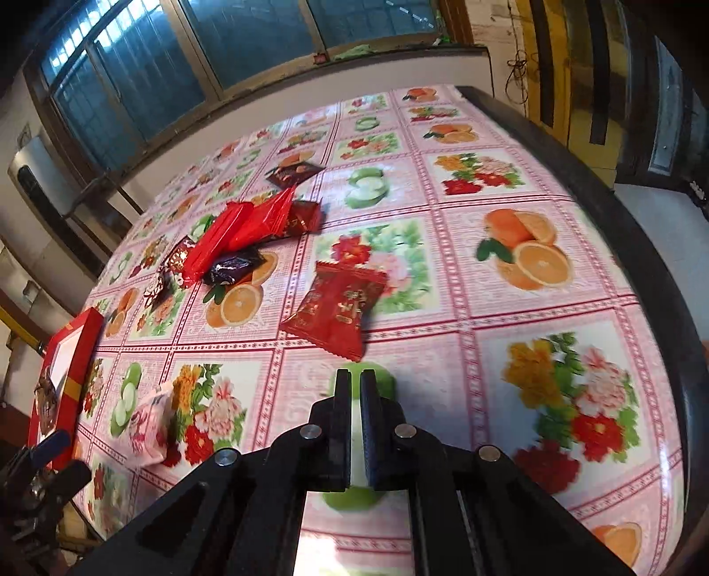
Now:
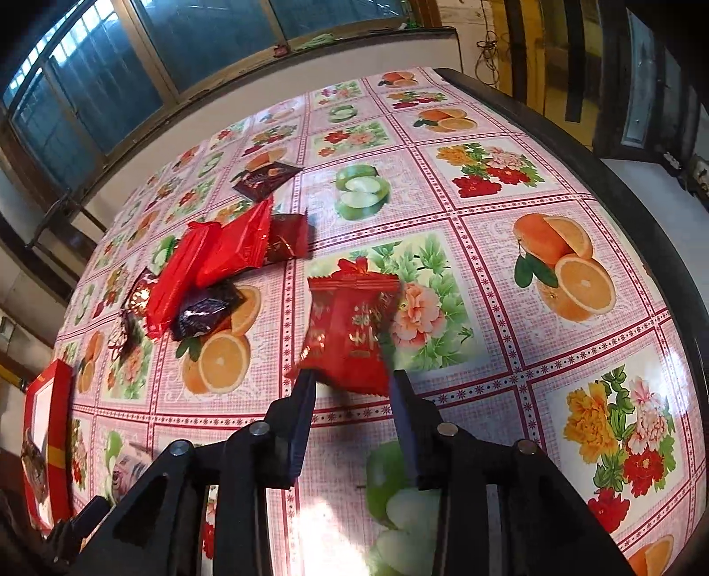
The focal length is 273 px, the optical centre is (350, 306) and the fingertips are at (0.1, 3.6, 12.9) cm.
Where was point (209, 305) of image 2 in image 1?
[236, 262]
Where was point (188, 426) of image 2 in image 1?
[202, 351]
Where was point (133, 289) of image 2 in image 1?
[173, 251]
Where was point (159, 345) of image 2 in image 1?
[190, 294]
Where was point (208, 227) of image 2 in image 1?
[243, 206]
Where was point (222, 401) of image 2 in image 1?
[234, 331]
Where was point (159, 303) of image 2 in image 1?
[195, 260]
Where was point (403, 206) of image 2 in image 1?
[398, 199]
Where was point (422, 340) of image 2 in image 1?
[390, 292]
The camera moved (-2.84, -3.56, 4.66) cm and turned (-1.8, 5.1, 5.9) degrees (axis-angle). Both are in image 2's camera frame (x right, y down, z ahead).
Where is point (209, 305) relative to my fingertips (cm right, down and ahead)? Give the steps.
Same point in image 1: (236, 262)
Lens distortion: too large to triangulate
Estimated depth ≈ 17.9 cm
Right of the camera ≈ -10.2 cm
Down from the camera ≈ -0.1 cm
From the fingertips = (right, down, depth) − fingertips = (-10.2, -0.1, 17.9) − (0.1, 3.6, 12.9) = (-10.3, -3.7, 5.0) cm
If I closed now, would that point be between the fingertips? no
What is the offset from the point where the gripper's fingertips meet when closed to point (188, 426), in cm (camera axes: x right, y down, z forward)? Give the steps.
Same point in image 1: (202, 351)
Lens distortion: too large to triangulate
Estimated depth ≈ 14.7 cm
Right of the camera ≈ -10.9 cm
Down from the camera ≈ 8.1 cm
From the fingertips = (right, down, depth) − fingertips = (-10.9, 8.1, 14.7) − (0.1, 3.6, 12.9) = (-11.0, 4.5, 1.8) cm
If I closed now, would that point be between the fingertips? no
